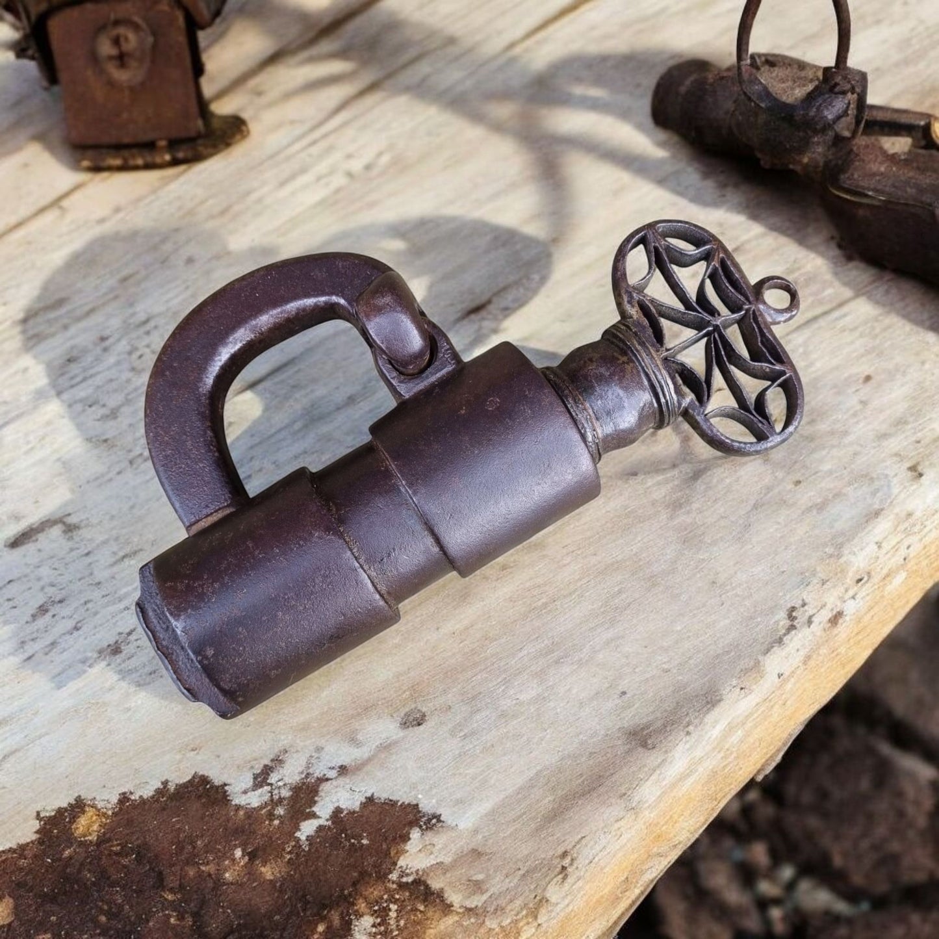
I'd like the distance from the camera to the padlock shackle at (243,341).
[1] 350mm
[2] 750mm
1
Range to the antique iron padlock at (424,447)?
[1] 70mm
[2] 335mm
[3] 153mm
2
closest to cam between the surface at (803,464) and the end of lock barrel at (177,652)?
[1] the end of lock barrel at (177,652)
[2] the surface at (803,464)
1
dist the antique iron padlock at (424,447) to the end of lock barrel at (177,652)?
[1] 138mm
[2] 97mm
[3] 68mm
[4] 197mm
3
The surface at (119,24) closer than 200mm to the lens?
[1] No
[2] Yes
1
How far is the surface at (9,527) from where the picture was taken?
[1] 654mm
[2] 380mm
2
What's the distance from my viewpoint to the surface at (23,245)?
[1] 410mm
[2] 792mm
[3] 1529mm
1
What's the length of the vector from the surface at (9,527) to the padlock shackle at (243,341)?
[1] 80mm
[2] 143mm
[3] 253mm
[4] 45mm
1
